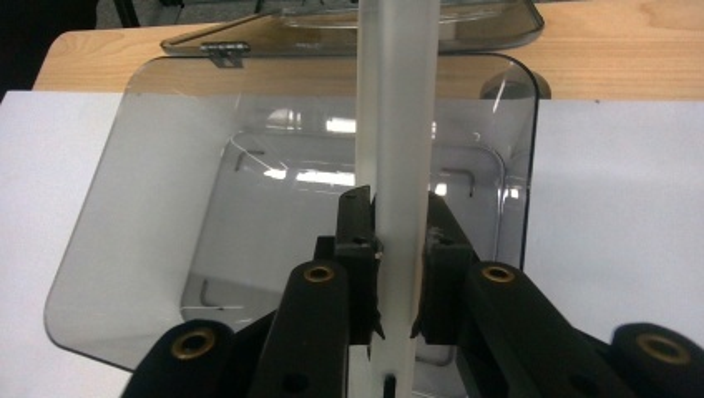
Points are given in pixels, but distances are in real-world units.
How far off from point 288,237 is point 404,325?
197mm

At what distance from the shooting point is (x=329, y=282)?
70 millimetres

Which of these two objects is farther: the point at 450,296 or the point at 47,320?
the point at 47,320

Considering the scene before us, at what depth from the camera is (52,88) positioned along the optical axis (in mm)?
433

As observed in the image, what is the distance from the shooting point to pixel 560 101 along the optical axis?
0.804 feet

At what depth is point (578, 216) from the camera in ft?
0.731

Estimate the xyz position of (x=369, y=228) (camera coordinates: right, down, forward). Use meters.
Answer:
(0.004, 0.007, 0.085)

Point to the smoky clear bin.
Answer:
(125,218)

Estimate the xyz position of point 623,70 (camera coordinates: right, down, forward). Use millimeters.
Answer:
(197, -93, 259)

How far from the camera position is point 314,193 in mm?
277

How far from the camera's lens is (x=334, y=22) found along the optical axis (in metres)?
0.341

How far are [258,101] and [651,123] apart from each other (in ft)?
0.945

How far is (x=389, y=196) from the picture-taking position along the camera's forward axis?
7.7cm

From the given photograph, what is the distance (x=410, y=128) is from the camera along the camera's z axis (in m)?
0.071

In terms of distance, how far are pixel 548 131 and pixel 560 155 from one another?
18mm

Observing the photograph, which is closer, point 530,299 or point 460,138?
point 530,299

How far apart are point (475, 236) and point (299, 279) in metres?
0.188

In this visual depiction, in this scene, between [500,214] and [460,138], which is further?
[460,138]
